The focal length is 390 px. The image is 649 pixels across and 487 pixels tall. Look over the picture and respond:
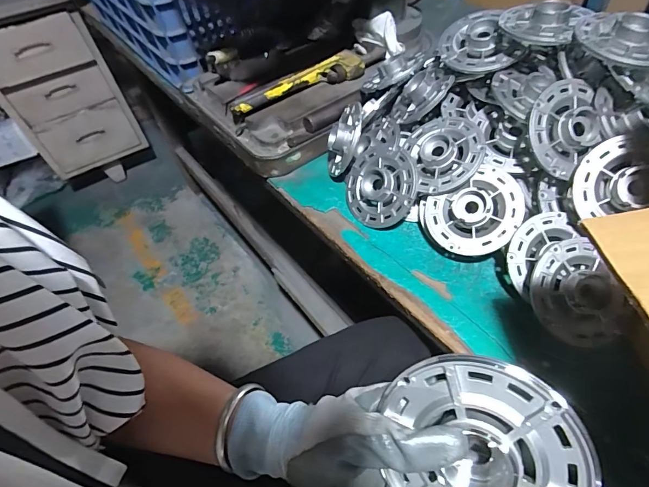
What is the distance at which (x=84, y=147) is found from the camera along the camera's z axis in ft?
5.26

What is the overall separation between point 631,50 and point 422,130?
0.23 m

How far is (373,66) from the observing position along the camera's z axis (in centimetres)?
66.5

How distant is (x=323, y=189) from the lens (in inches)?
23.36

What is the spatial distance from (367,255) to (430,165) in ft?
0.46

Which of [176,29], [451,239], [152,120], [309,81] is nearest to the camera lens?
[451,239]

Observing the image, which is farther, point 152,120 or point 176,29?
point 152,120

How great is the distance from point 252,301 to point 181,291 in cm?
26.7

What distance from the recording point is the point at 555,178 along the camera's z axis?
43.9cm

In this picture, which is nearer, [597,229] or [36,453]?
[36,453]

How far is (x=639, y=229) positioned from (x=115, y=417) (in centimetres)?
34.0

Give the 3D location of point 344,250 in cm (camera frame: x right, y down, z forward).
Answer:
(2.8, 1.0, 52.7)

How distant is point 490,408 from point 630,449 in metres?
0.25

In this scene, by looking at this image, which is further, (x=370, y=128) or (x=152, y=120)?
(x=152, y=120)

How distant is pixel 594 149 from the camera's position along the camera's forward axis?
0.40 metres

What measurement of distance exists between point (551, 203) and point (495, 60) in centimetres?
19.3

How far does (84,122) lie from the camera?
1541mm

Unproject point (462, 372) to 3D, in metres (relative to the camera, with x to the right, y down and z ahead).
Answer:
(0.073, 0.068, 0.203)

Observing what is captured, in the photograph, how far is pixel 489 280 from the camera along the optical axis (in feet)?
1.51

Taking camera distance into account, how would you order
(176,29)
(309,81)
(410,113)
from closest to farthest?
1. (410,113)
2. (309,81)
3. (176,29)

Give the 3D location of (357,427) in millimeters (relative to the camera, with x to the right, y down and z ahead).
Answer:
(18, 98, 208)

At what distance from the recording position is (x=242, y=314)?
130.2cm

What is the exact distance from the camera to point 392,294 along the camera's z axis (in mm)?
472
